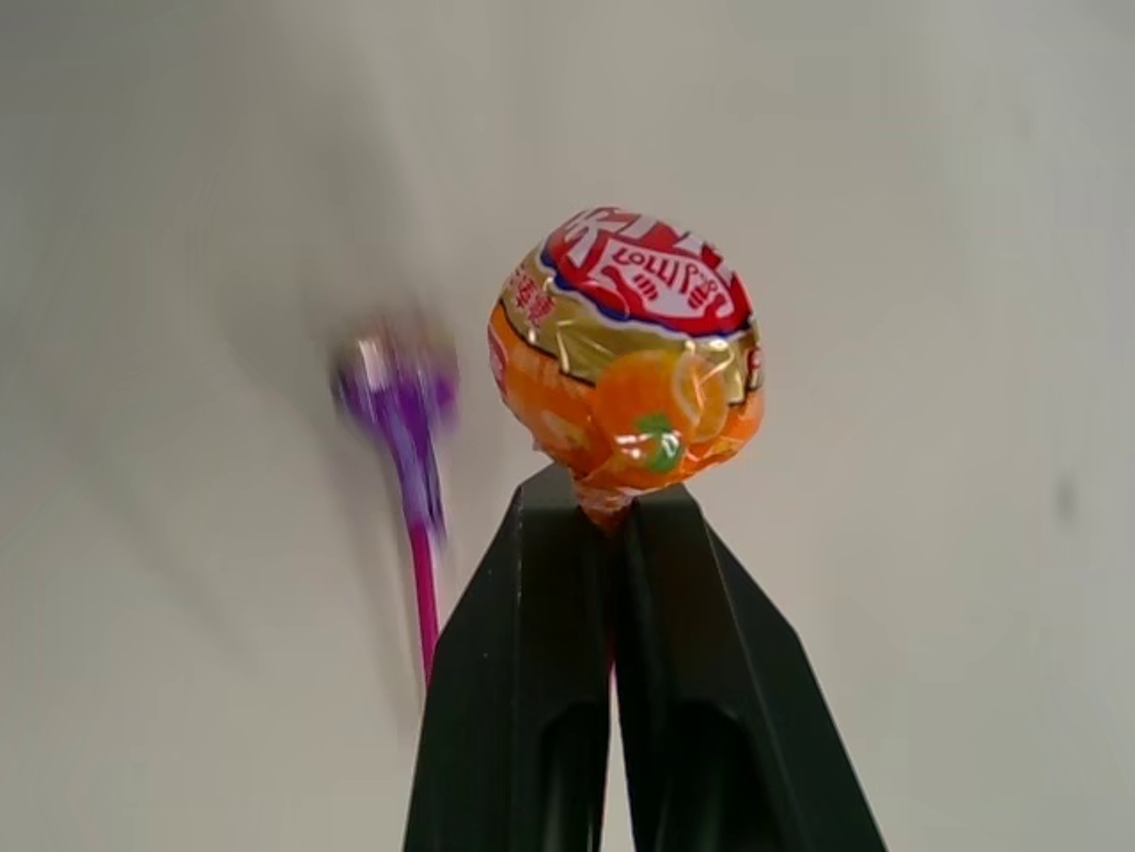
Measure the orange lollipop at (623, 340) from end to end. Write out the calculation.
Real span ≈ 3.0 cm
Opposite edges: (545, 239), (718, 464)
Span in pixels = √((718 - 545)² + (464 - 239)²) = 284 px
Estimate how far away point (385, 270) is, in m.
0.15
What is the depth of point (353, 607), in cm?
14.6
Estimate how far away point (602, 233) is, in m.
0.07
